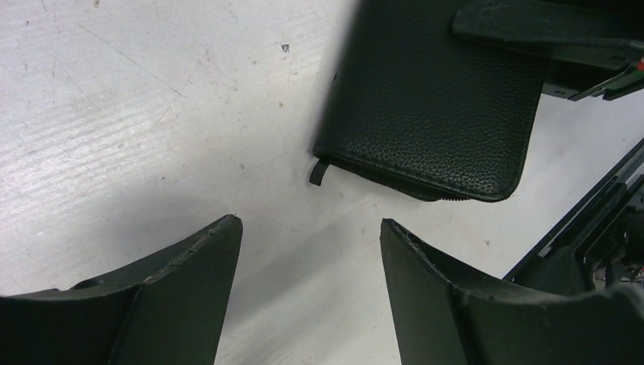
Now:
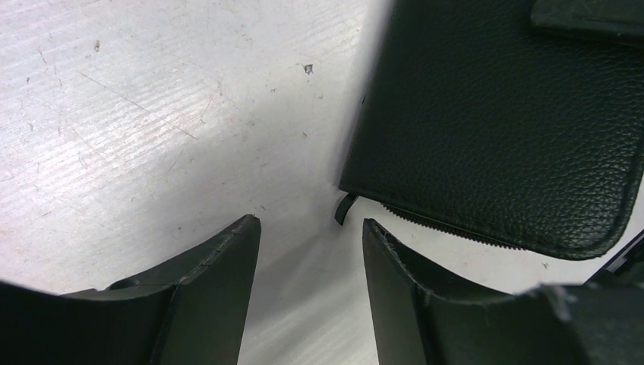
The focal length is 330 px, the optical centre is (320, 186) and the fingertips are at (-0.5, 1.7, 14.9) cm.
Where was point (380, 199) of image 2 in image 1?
[354, 159]
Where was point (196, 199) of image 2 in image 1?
[181, 152]
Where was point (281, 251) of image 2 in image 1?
[258, 209]
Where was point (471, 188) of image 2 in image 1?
[425, 150]
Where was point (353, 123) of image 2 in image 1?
[324, 97]
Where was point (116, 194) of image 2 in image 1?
[104, 139]
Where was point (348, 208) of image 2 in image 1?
[323, 172]
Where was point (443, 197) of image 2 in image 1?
[404, 157]
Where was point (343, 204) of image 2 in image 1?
[317, 169]
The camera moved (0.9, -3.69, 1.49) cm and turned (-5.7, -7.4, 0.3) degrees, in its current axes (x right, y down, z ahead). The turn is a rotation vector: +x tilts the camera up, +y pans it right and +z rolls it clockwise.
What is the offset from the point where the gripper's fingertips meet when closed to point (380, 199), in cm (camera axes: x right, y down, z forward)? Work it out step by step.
In image 1: (354, 159)
Lens distortion: small
Corrected for the turn = (354, 159) rotated by (5.7, 7.4, -0.3) degrees = (398, 124)
Disparity in y = 124 − 199 = -75 px
Pixels from centre = 124 − 186 = -62 px
Depth = (focal length × move down − pixels from centre × move ahead) / disparity = (330 × (-3.69) − (-62) × 1.49) / (-75) = (-1217.7 − (-92.38)) / (-75) = -1125.32 / (-75) = 15.0 cm
Right of the camera = (x − centre x) × depth / focal length = (380 − 320) × 15.0 / 330 = 2.7 cm
Down from the camera = (y − centre y) × depth / focal length = (199 − 186) × 15.0 / 330 = 0.6 cm
From the fingertips = (right, down, depth) − fingertips = (2.7, 0.6, 15.0) − (-0.5, 1.7, 14.9) = (3.2, -1.1, 0.1) cm
Between the fingers? maybe
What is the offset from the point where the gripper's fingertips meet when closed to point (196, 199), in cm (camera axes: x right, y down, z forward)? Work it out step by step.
In image 1: (181, 152)
Lens distortion: small
Corrected for the turn = (181, 152) rotated by (5.7, 7.4, -0.3) degrees = (227, 121)
Disparity in y = 121 − 199 = -78 px
Pixels from centre = 121 − 186 = -65 px
Depth = (focal length × move down − pixels from centre × move ahead) / disparity = (330 × (-3.69) − (-65) × 1.49) / (-78) = (-1217.7 − (-96.85)) / (-78) = -1120.85 / (-78) = 14.4 cm
Right of the camera = (x − centre x) × depth / focal length = (196 − 320) × 14.4 / 330 = -5.4 cm
Down from the camera = (y − centre y) × depth / focal length = (199 − 186) × 14.4 / 330 = 0.6 cm
From the fingertips = (right, down, depth) − fingertips = (-5.4, 0.6, 14.4) − (-0.5, 1.7, 14.9) = (-4.9, -1.1, -0.5) cm
Between the fingers? maybe
